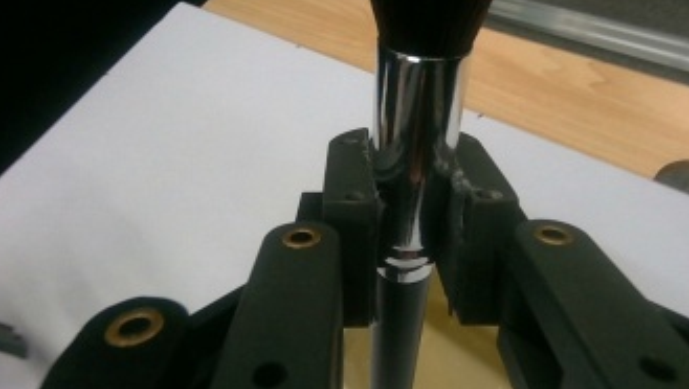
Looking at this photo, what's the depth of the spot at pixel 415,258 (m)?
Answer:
0.098 m
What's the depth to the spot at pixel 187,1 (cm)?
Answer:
65.5 cm
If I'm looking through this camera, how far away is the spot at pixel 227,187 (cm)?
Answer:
39.4 cm
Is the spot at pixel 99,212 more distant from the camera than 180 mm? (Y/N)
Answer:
Y
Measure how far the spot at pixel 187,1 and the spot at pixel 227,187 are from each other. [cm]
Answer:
39.7 cm
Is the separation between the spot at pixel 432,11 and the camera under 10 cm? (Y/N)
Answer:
Y
